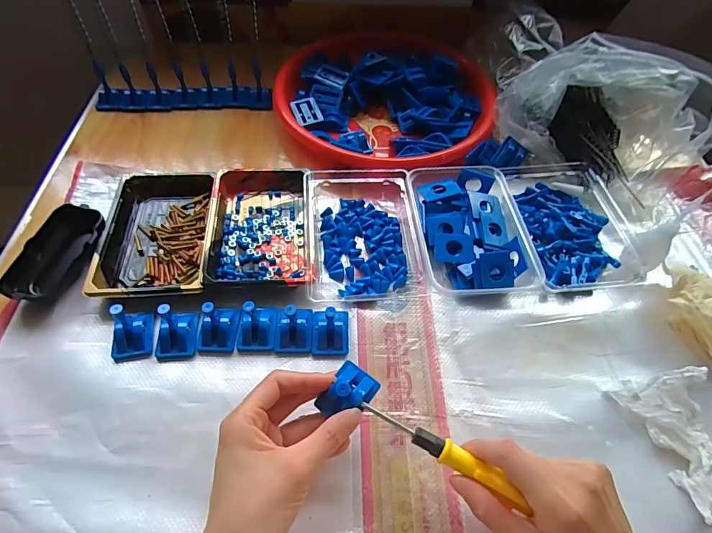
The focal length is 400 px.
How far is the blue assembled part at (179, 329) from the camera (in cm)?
35.6
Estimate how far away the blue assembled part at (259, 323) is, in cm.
36.5
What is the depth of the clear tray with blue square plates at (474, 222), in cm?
43.5
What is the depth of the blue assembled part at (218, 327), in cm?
36.2
